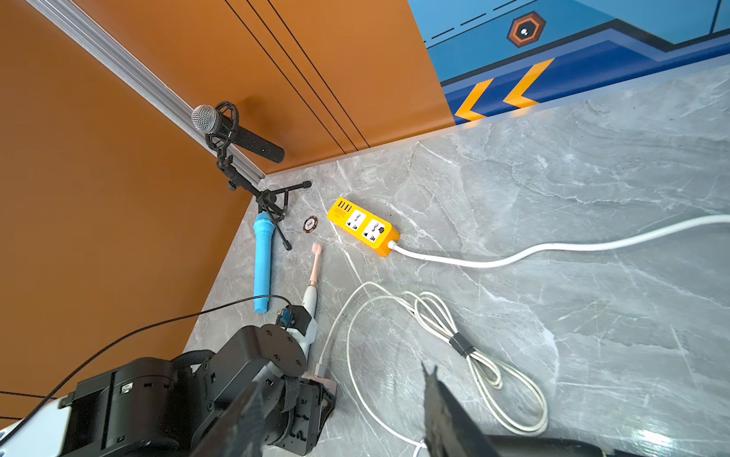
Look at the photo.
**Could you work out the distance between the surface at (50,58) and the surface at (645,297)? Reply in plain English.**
Straight-line distance, the surface at (50,58) to the surface at (645,297): 100.9 cm.

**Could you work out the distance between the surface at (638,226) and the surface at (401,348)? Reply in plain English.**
Straight-line distance, the surface at (638,226) to the surface at (401,348): 30.7 cm.

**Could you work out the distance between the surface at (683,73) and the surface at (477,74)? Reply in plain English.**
Straight-line distance, the surface at (683,73) to the surface at (477,74): 25.0 cm.

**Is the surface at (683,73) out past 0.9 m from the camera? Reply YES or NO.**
NO

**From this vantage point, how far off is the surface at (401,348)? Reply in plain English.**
In camera coordinates, the surface at (401,348) has a depth of 42.2 cm.

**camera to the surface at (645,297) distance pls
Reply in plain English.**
The distance between the lens and the surface at (645,297) is 32.2 cm.

